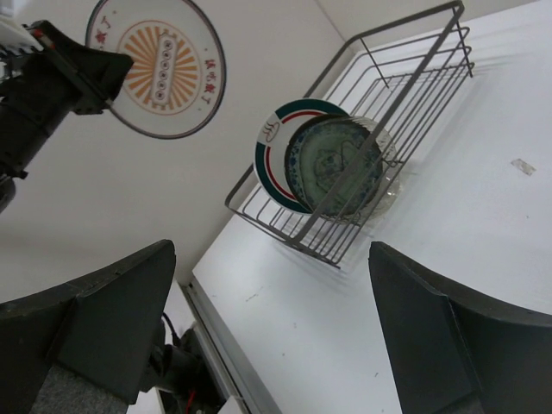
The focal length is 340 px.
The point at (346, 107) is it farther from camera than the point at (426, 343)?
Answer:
Yes
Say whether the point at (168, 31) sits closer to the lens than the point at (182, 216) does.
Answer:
Yes
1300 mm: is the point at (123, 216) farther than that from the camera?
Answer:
No
